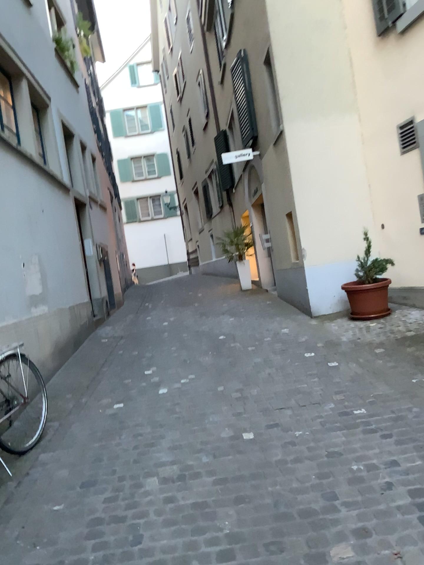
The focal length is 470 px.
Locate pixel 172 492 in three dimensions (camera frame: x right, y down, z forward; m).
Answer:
(-0.21, 1.16, 2.52)

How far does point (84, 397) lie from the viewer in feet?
14.5

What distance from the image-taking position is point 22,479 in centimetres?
291

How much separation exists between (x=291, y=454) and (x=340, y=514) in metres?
0.62

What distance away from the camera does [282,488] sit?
242 cm

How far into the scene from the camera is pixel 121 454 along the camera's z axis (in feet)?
10.1

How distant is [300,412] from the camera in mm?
3348

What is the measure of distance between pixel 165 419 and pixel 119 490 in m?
0.99

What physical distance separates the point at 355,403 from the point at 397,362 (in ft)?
3.20

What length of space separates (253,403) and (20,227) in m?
2.81

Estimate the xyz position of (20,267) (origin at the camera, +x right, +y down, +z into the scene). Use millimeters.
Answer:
(-1831, -89, 4500)

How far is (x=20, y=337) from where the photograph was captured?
4453 millimetres

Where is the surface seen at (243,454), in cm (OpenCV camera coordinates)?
(19, 108, 284)

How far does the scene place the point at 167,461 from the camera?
2.88m

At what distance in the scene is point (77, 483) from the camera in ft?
9.05

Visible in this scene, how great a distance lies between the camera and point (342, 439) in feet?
9.37
